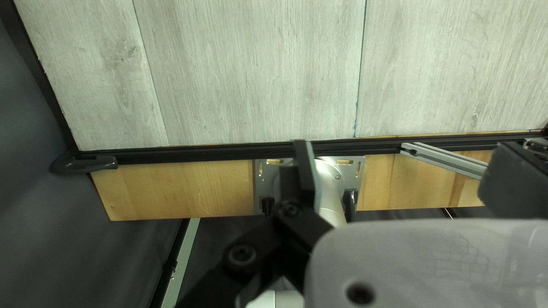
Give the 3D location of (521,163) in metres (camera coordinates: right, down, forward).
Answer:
(0.102, 0.004, 0.126)

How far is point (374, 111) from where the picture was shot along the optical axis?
18.96 inches

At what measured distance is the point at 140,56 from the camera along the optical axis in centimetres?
44.4

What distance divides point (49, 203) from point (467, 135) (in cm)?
67.0

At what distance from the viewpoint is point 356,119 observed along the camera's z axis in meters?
0.489

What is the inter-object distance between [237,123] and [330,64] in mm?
169

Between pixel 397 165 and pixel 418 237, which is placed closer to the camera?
pixel 418 237

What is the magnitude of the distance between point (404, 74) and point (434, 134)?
120 mm

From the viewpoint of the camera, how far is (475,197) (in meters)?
0.559

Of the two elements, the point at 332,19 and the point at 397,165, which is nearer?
the point at 332,19

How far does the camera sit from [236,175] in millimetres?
547

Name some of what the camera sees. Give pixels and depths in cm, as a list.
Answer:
- clamp handle (85, 164): 50.2 cm

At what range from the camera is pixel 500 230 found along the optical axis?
0.258 ft

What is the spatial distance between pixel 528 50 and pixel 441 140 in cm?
16.5

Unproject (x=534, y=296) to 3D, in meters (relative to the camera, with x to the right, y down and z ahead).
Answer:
(0.055, 0.030, 0.064)

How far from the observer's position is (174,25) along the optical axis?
1.387 ft

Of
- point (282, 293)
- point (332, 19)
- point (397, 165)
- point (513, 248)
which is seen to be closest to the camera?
point (513, 248)

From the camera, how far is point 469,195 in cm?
55.7
